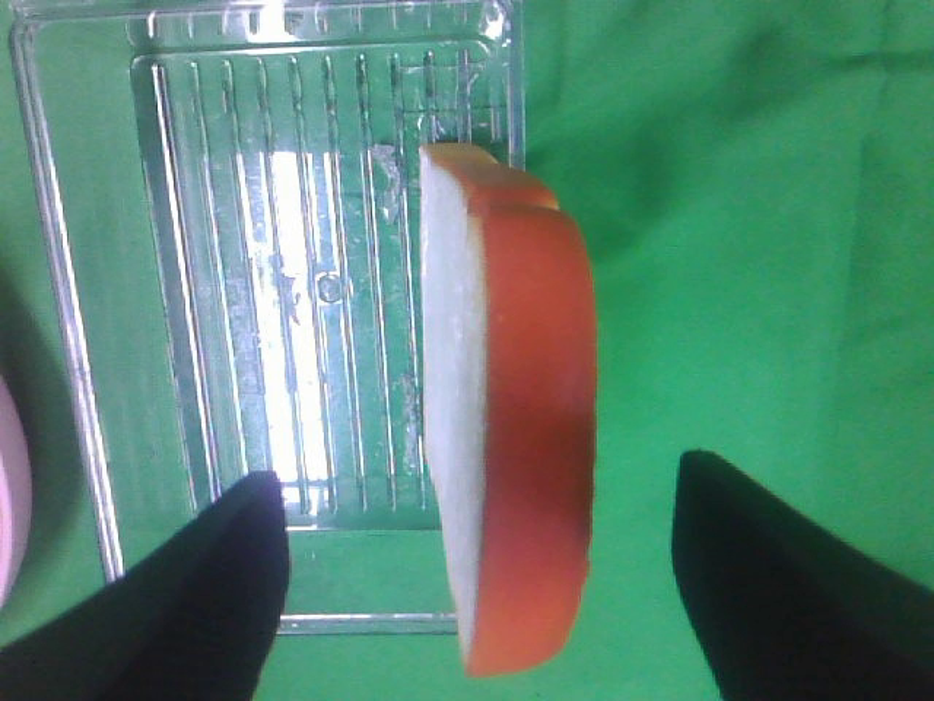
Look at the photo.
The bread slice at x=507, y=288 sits 3.8 cm from the gripper's fingertips.
